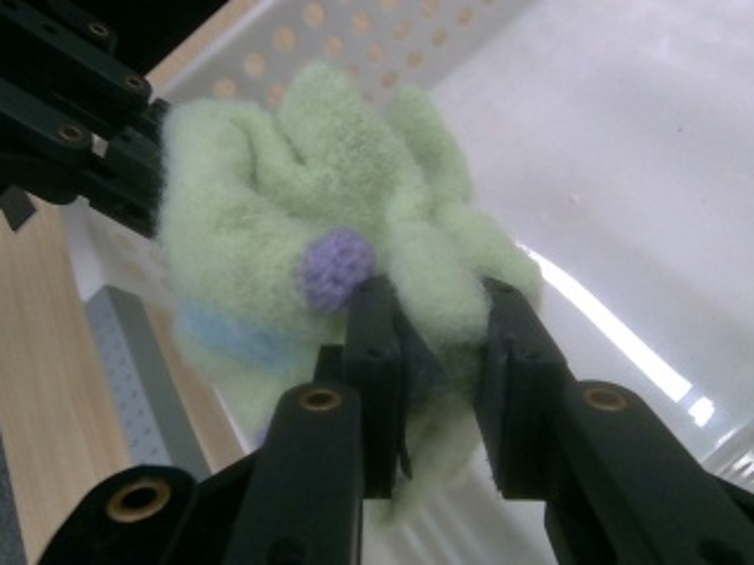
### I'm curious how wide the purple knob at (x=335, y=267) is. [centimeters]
Just about 1.6 cm.

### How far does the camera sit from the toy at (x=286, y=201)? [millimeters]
Roughly 108 mm from the viewpoint.

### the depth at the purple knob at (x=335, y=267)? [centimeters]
That's 9.4 cm.

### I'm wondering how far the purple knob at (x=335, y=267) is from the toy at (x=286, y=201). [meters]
Straight line: 0.023 m.

